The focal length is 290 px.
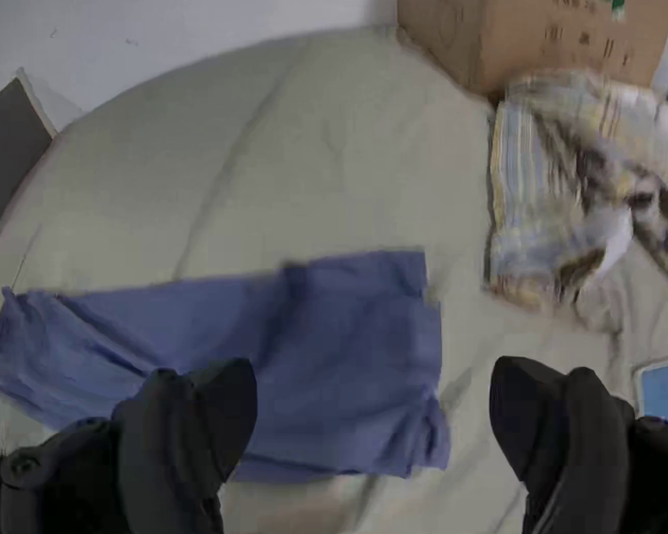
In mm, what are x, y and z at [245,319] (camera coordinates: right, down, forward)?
(-83, 49, 263)

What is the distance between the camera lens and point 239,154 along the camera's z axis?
392mm

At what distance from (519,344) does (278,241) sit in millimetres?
253

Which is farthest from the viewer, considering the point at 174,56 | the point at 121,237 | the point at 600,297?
the point at 174,56

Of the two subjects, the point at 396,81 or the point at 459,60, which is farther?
the point at 396,81

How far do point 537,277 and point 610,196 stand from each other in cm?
15.7

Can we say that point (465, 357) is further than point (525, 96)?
No

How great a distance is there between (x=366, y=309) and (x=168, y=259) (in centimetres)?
23.3

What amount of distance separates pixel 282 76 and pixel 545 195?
1.805ft

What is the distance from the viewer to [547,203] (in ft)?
0.816

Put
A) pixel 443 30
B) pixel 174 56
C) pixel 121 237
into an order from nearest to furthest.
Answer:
pixel 121 237 < pixel 443 30 < pixel 174 56

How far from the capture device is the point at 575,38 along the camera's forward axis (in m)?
0.296

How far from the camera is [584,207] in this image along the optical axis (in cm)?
22.9

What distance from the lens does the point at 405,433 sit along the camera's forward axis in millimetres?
193

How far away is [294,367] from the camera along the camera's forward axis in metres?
0.236

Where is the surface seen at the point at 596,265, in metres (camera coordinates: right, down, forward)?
(0.257, 0.007, 0.210)

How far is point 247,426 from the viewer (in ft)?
0.305

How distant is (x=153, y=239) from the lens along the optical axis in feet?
1.090

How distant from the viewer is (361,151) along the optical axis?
35.9 cm

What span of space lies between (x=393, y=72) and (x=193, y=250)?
0.489 meters

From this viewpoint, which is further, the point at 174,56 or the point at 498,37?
the point at 174,56

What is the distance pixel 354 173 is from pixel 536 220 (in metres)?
0.215

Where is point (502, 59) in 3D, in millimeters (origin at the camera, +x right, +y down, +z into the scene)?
(289, -362, 364)
